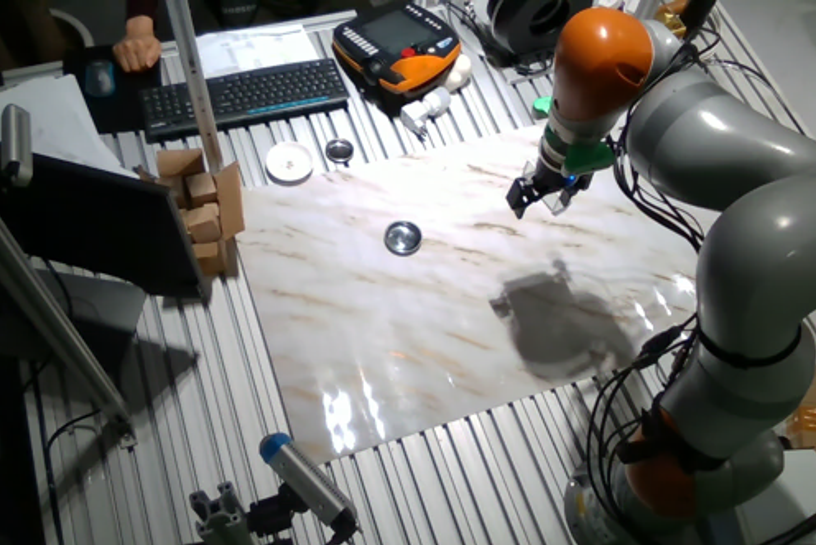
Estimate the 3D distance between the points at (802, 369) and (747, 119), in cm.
27.9
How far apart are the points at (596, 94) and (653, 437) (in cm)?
45.1
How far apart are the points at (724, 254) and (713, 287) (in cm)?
3.9
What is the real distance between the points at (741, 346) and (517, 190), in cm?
55.2
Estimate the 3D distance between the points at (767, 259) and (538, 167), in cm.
56.9
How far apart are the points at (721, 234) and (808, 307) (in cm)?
11.0
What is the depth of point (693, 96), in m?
0.842
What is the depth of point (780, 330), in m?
0.749
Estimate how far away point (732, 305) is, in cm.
73.5
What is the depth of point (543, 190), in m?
1.252
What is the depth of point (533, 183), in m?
1.240
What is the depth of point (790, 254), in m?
0.690
